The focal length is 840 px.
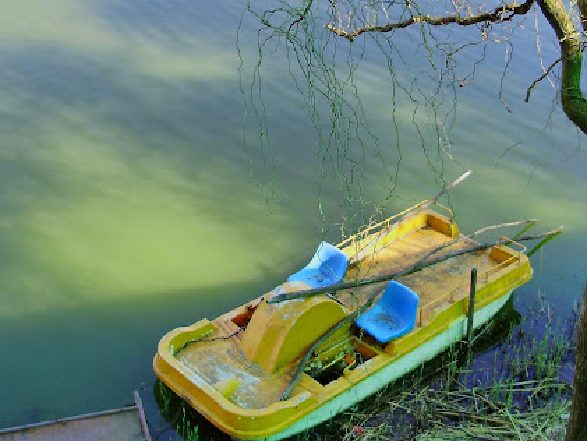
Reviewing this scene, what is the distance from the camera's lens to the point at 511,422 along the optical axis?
6265mm

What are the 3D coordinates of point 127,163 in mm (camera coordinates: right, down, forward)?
(-1828, -623, 9291)

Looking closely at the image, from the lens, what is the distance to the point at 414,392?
22.0 ft

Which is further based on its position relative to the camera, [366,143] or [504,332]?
[366,143]

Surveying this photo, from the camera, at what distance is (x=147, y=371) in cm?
690

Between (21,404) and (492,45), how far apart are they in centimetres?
816

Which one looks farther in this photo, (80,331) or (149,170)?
(149,170)

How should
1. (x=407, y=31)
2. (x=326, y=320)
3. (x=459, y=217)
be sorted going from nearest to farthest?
(x=326, y=320)
(x=459, y=217)
(x=407, y=31)

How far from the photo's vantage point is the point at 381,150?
9.73 meters

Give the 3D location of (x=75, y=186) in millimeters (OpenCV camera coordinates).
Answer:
(-2296, -362, 8915)

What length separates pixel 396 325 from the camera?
21.8ft

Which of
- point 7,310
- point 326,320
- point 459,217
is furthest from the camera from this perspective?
point 459,217

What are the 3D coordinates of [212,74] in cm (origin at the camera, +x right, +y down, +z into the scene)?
(-105, -189, 1089)

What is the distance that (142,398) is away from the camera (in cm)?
666

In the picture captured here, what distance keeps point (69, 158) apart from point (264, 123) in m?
2.28

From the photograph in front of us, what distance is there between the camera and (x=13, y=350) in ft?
23.1

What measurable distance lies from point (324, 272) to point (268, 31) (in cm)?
484

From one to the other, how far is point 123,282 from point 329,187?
2598 mm

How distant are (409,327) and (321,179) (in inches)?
114

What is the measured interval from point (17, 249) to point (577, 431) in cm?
559

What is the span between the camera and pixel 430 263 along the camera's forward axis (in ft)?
22.9

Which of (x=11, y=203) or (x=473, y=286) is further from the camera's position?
(x=11, y=203)

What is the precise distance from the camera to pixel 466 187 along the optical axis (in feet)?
30.7
